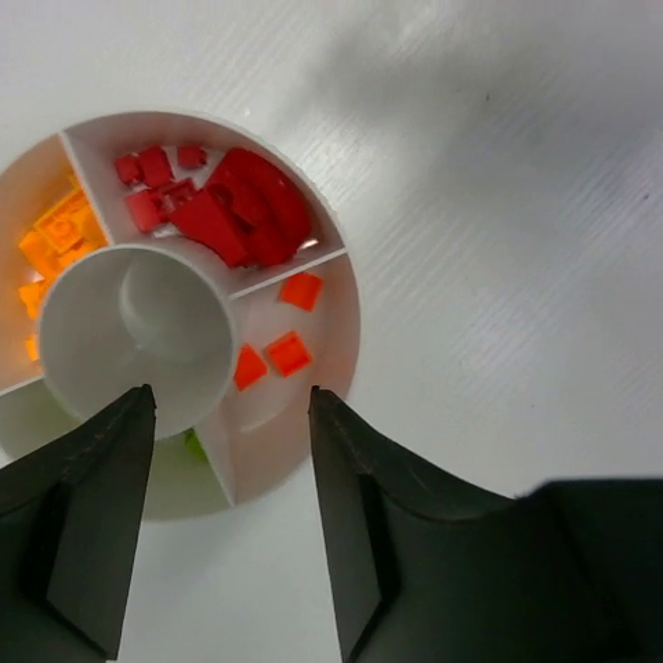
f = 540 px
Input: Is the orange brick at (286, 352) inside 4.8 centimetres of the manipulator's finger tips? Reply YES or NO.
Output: NO
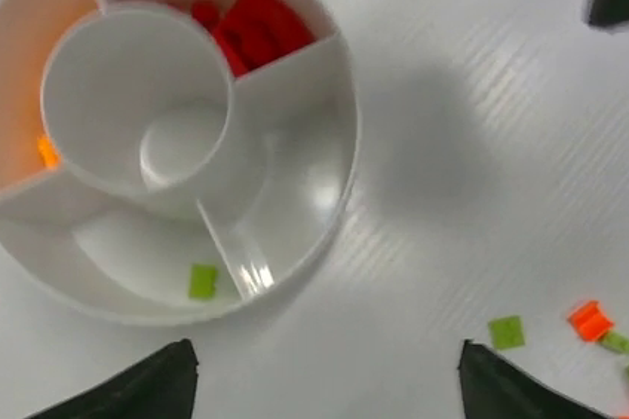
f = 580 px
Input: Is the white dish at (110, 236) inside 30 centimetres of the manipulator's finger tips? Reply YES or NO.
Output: YES
